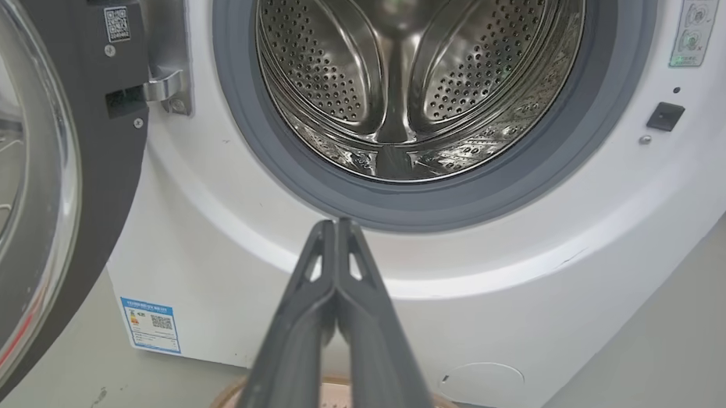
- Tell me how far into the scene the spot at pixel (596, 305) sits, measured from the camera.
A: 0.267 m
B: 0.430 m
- B
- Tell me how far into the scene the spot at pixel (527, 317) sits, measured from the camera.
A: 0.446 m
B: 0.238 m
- A
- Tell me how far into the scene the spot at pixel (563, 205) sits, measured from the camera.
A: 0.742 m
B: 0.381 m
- B
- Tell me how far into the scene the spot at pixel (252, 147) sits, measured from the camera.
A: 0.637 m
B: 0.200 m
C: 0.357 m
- C
